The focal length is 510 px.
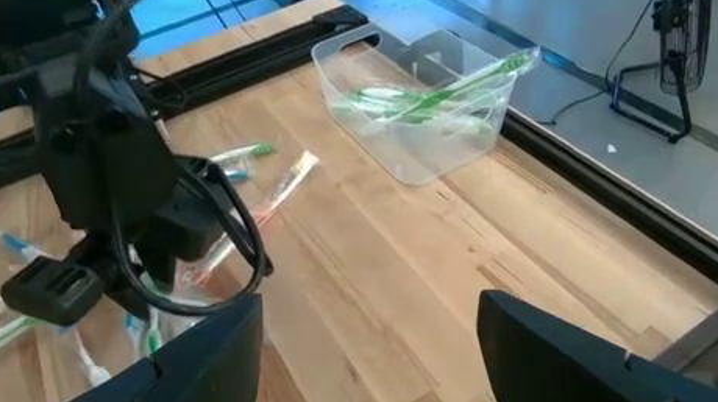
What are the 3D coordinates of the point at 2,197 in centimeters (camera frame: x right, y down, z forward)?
(-41.3, -0.5, 55.6)

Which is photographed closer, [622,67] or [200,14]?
[622,67]

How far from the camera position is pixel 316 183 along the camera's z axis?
1.735 ft

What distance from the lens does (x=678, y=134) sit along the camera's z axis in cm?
178.6

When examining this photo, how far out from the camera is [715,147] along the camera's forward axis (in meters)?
1.763

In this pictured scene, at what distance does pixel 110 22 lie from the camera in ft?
0.792

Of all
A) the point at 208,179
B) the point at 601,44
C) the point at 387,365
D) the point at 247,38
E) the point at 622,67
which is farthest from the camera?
the point at 601,44

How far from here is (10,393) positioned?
14.94 inches

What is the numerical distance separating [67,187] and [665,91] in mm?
2015

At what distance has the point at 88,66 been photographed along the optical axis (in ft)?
0.753

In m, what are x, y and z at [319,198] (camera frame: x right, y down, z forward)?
(-0.041, -0.002, 0.513)

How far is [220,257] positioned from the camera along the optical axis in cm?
45.8

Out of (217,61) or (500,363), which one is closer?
(500,363)

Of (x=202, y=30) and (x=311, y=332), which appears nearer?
(x=311, y=332)

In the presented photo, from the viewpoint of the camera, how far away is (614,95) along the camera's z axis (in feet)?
6.532

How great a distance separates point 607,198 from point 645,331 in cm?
13.4

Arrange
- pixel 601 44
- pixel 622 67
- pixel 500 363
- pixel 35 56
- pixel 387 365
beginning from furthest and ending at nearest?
1. pixel 601 44
2. pixel 622 67
3. pixel 387 365
4. pixel 35 56
5. pixel 500 363

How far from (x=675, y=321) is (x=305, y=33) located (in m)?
0.584

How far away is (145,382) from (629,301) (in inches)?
16.45

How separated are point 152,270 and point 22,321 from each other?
0.163 meters

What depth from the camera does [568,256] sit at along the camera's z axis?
0.436m

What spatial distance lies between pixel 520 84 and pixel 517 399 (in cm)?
220.2

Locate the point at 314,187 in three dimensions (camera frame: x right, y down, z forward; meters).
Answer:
(-0.047, -0.014, 0.525)
